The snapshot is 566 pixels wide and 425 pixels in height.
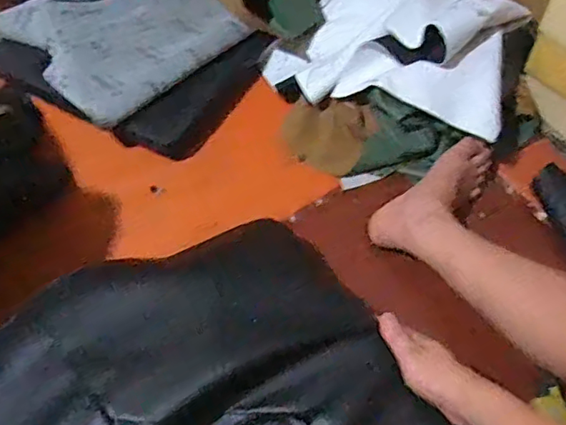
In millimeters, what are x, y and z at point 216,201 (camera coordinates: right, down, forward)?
(-109, -19, 923)

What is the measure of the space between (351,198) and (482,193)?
217 mm

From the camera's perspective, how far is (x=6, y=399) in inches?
22.35

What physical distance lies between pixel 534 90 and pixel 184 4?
0.631 m

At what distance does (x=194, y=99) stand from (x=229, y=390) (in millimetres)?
533

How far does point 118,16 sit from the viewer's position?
39.19 inches

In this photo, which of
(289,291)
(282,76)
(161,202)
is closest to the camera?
(289,291)

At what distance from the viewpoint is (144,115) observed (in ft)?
3.039

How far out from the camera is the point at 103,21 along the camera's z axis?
3.243 feet

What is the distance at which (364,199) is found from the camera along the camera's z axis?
924mm

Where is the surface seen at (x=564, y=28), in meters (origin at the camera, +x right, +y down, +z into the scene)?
(0.422, -0.276, 0.819)

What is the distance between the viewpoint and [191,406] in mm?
559

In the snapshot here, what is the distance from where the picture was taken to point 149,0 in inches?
40.29

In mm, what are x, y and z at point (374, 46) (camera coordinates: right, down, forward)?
(154, -279, 921)

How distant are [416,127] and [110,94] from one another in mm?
493

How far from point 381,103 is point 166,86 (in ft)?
1.163

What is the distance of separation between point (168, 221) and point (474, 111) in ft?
1.665

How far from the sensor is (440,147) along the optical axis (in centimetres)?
88.9

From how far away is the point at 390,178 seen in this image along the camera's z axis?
921 millimetres

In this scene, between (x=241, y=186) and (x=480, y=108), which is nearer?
(x=480, y=108)

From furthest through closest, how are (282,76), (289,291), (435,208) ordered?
1. (282,76)
2. (435,208)
3. (289,291)

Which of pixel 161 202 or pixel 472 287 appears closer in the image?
pixel 472 287
